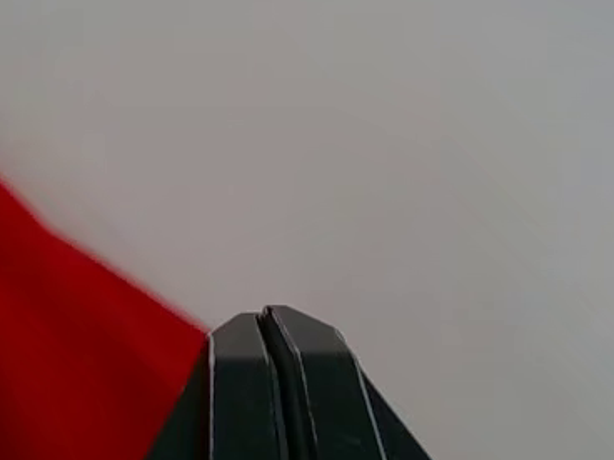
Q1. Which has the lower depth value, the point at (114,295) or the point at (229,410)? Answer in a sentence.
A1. Of the point at (114,295) and the point at (229,410), the camera is closer to the point at (229,410).

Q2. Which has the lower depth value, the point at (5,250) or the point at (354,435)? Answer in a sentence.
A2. Of the point at (5,250) and the point at (354,435), the camera is closer to the point at (354,435).

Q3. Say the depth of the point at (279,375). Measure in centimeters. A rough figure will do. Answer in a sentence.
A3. From the lens, the point at (279,375) is about 7 centimeters away.

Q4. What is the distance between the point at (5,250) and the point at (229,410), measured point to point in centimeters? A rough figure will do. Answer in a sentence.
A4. The distance from the point at (5,250) to the point at (229,410) is 11 centimeters.

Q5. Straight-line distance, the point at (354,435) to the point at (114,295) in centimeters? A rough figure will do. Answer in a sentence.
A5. The distance from the point at (354,435) to the point at (114,295) is 9 centimeters.

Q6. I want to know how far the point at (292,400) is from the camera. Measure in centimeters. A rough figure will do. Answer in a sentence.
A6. The camera is separated from the point at (292,400) by 7 centimeters.

